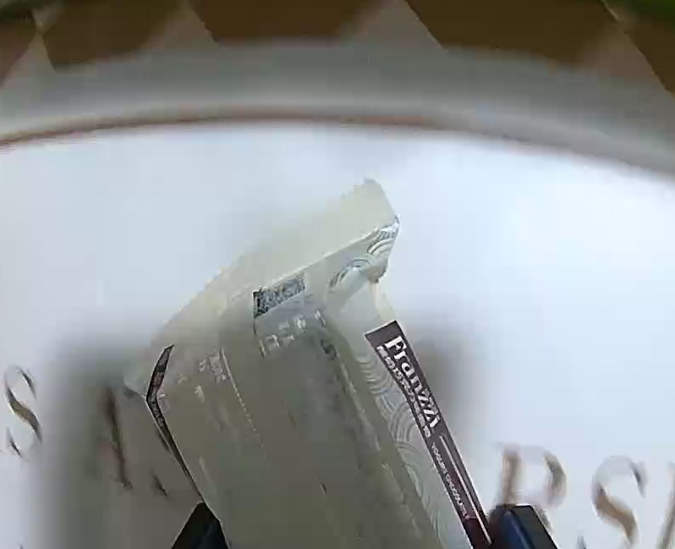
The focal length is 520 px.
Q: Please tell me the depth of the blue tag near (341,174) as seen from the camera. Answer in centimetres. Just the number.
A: not visible
